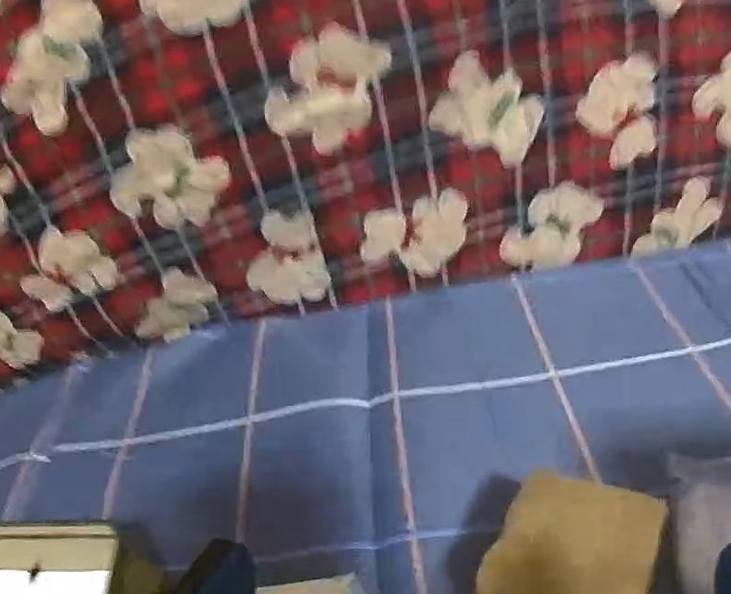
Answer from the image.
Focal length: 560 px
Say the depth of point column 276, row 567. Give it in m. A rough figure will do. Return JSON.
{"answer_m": 0.24}
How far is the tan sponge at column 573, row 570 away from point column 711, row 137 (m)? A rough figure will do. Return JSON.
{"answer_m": 0.33}
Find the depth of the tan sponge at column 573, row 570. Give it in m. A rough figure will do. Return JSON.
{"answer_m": 0.16}
